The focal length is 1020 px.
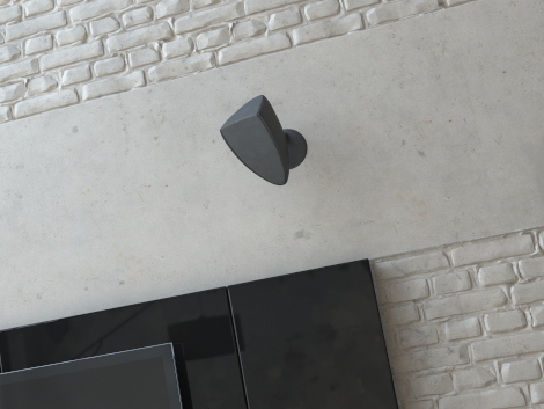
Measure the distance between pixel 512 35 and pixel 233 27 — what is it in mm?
949

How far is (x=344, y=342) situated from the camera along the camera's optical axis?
11.0 feet

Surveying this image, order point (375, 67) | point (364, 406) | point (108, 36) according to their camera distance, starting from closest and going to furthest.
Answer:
point (364, 406) < point (375, 67) < point (108, 36)

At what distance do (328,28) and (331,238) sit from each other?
733 mm

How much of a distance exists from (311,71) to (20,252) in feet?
4.11

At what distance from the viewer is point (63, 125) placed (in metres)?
3.77

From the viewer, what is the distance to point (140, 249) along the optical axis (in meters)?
3.64

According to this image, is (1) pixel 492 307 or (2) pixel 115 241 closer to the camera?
(1) pixel 492 307

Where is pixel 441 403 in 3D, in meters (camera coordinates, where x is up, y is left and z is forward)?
(-0.64, -0.54, 3.36)

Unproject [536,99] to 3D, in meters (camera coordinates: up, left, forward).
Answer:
(0.34, -0.85, 3.42)

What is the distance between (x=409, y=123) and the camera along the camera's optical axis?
3.50 meters

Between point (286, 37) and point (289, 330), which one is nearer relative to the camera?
point (289, 330)

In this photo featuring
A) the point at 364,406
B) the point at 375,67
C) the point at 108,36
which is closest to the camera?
the point at 364,406

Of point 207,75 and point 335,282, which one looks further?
point 207,75

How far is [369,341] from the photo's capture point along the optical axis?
334 centimetres

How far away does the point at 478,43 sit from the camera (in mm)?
3487

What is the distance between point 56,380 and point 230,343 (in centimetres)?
62

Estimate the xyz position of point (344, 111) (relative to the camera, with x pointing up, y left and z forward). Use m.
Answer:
(0.32, -0.24, 3.55)

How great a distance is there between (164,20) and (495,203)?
134cm

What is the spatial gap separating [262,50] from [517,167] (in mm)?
956

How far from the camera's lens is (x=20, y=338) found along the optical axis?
359cm

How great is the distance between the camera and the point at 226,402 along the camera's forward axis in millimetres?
3409

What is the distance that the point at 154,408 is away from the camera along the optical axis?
11.1 ft
